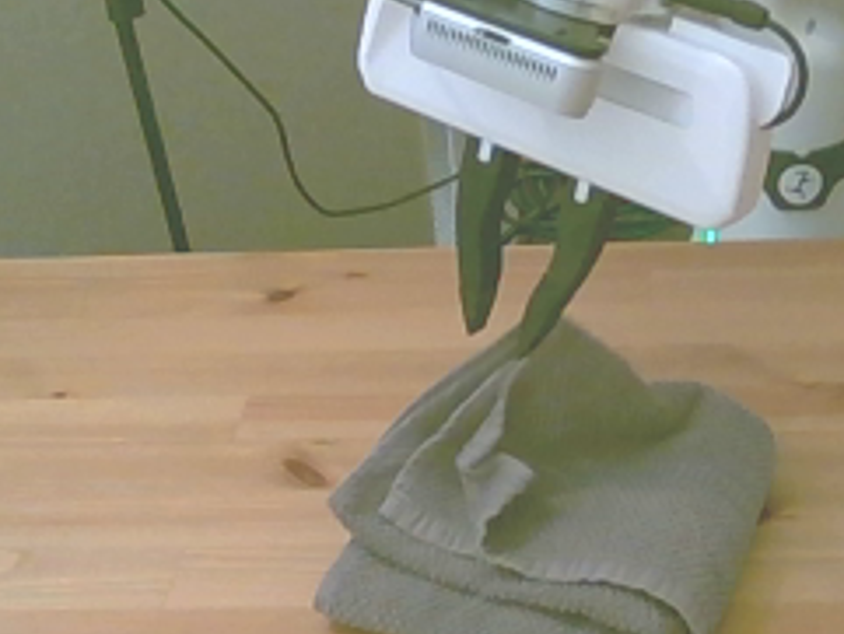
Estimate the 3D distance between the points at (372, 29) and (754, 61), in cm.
18.6
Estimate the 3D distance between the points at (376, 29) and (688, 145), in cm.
16.5
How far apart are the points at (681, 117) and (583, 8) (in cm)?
6.2
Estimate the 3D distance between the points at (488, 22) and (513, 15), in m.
0.024
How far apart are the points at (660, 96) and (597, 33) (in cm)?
3.8
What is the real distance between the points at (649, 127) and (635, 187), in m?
0.027
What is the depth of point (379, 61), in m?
0.642
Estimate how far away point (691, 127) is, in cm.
57.6
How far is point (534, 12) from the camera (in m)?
0.581
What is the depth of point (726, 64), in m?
0.562
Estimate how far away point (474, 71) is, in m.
0.619
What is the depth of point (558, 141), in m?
0.608
